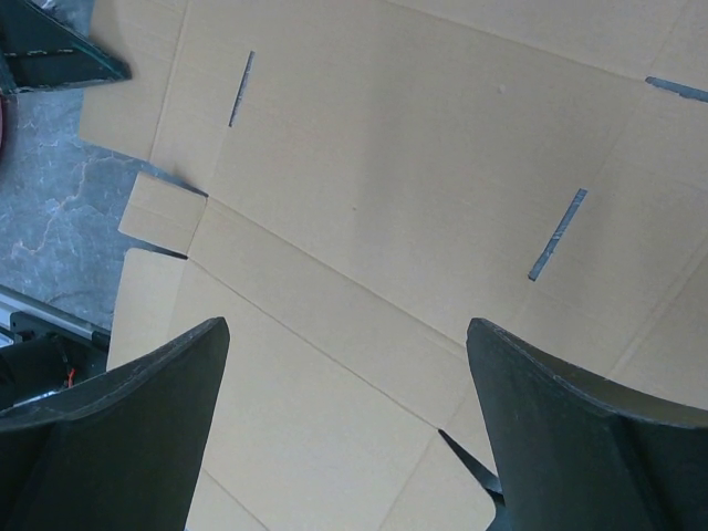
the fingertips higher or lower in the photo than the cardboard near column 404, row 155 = lower
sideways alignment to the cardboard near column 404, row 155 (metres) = right 0.04
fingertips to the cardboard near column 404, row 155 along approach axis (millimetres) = 162
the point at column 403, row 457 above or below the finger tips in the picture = below
